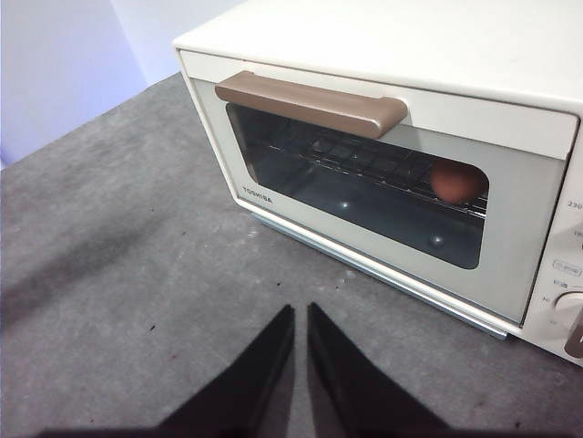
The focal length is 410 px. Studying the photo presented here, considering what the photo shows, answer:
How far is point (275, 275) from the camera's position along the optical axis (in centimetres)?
39.9

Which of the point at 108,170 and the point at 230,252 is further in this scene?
the point at 108,170

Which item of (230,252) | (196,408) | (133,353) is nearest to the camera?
(196,408)

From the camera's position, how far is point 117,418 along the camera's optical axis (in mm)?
323

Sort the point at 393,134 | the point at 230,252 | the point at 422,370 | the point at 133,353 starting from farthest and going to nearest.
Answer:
the point at 230,252 → the point at 133,353 → the point at 422,370 → the point at 393,134

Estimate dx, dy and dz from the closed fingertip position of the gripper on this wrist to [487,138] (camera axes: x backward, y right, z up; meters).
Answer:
(-0.080, 0.092, 0.069)

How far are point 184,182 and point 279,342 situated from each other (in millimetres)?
482

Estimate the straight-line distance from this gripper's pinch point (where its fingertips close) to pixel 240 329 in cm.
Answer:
25.2

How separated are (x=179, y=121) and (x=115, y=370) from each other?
0.44m

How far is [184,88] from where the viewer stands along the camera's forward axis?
0.78 metres

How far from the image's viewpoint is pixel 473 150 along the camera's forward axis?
0.704 ft

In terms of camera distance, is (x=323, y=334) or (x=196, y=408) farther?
(x=323, y=334)

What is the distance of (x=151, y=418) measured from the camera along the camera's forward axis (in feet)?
1.04

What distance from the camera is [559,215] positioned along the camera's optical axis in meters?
0.20

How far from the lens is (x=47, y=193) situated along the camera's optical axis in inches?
23.23

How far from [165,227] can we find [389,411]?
45.0 centimetres

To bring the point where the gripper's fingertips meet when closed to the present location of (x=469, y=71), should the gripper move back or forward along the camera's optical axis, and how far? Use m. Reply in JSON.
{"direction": "forward", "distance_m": 0.079}

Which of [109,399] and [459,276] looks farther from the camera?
[109,399]

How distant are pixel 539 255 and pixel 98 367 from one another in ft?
1.16

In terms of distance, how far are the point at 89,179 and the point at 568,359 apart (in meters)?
0.60

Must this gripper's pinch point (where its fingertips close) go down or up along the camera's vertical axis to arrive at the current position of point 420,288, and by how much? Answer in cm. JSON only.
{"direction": "down", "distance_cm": 2.6}

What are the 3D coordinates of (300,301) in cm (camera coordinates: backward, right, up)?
(-37.1, 0.1, -7.6)

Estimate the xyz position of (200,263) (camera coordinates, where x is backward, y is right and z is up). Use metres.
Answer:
(-0.430, -0.103, -0.048)

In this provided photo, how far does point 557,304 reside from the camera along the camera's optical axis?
239 millimetres

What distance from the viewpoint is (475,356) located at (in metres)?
0.30

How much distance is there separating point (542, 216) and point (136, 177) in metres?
0.51

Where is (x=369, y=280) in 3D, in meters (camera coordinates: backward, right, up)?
(-0.374, 0.064, -0.057)
